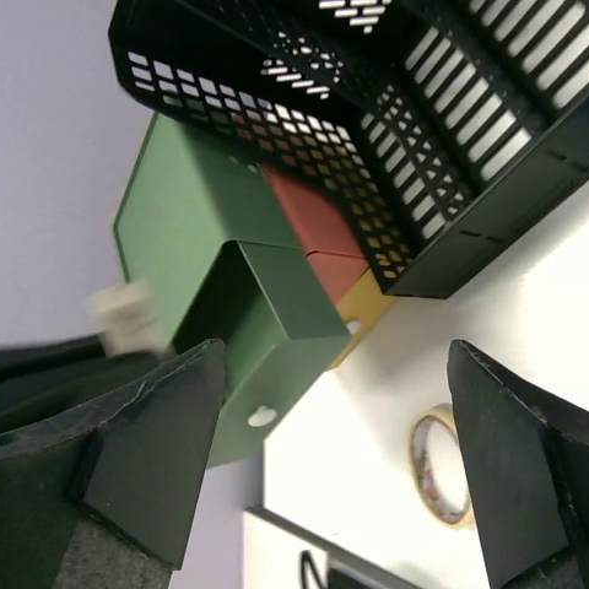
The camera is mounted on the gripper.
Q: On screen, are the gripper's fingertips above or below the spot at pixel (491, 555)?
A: Above.
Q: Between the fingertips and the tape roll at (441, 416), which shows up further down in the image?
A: The tape roll at (441, 416).
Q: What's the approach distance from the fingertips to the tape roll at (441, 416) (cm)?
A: 11 cm.
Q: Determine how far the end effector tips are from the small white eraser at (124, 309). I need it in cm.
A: 11 cm.
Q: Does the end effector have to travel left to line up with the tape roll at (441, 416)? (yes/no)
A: No.
